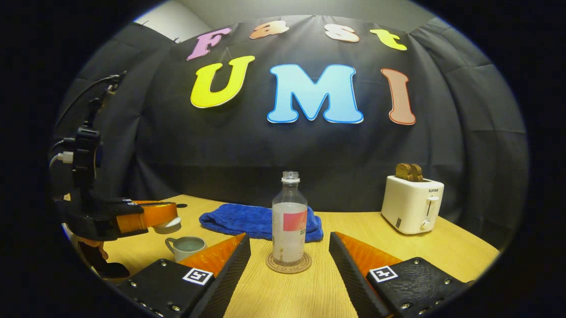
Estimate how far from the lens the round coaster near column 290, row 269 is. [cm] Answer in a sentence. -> The camera depth at the round coaster near column 290, row 269 is 21.8 cm.
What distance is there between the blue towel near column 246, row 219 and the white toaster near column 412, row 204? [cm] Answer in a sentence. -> Measured in 3D, the distance from the blue towel near column 246, row 219 to the white toaster near column 412, row 204 is 42.2 cm.
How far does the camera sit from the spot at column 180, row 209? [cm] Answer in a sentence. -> In this image, the depth of the spot at column 180, row 209 is roughly 49.7 cm.
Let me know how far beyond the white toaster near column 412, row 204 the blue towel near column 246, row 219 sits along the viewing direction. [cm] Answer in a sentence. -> The blue towel near column 246, row 219 is more remote from the camera than the white toaster near column 412, row 204 by 12.5 cm.
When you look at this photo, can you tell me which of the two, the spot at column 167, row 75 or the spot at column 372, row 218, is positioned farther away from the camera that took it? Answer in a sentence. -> Ranking the spot at column 167, row 75 and the spot at column 372, row 218 by depth, the farther comes out as the spot at column 167, row 75.
